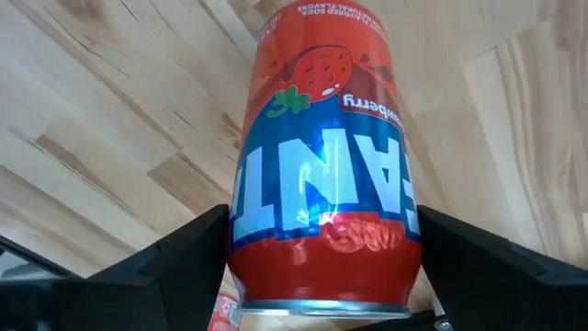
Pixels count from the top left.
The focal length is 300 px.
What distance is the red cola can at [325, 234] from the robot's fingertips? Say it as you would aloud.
three centimetres
